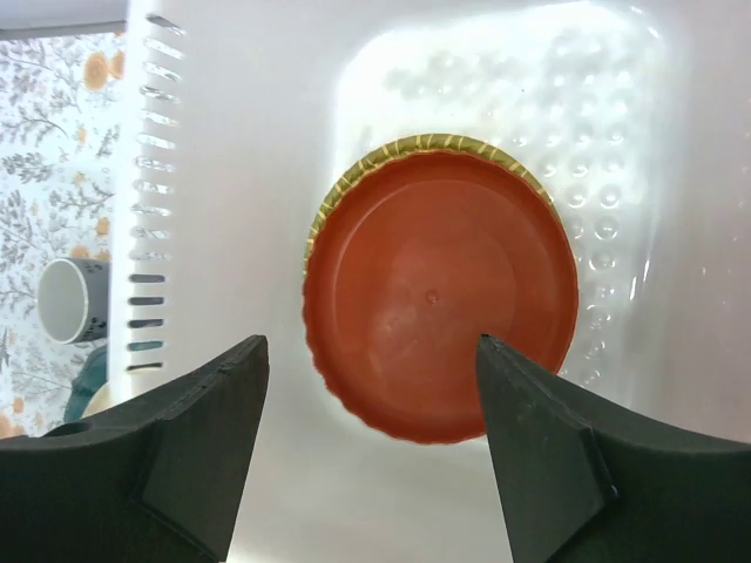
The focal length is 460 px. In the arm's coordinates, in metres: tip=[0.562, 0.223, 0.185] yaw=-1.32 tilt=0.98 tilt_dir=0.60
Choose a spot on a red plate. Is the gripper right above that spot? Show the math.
Red plate: at (441, 252)
Going straight down, the gripper lands at: (483, 322)
Error right in the image ~ -0.027 m
Error up in the image ~ 0.044 m
Image right, in the arm's axes = (cos(yaw), sin(yaw)) = (cos(-1.32), sin(-1.32)) = (0.248, -0.969)
Image up, in the arm's axes = (-sin(yaw), cos(yaw)) = (0.969, 0.248)
Move = error right * image right + error up * image up = -0.027 * (0.248, -0.969) + 0.044 * (0.969, 0.248) = (0.036, 0.037) m
Target = tip + move = (0.562, 0.223) + (0.036, 0.037) = (0.598, 0.260) m
Length of the move = sqrt(0.036**2 + 0.037**2) = 0.052 m
Lined up (within 0.02 m)? 0.052 >= 0.02, so no
